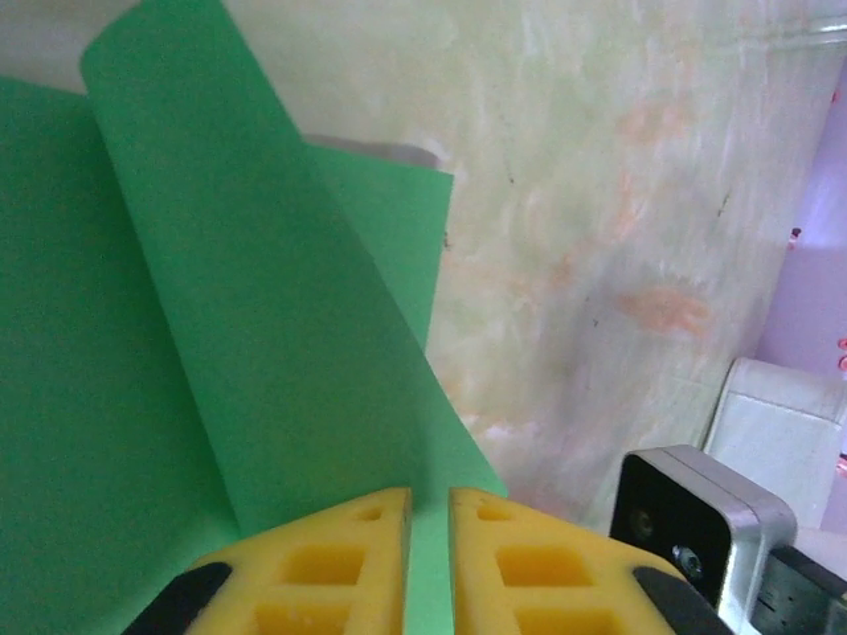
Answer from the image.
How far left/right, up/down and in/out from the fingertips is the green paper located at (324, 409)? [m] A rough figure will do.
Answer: In the end effector's own frame, reaching the green paper located at (324, 409) takes a move of 0.02 m to the left, 0.02 m up and 0.01 m back.
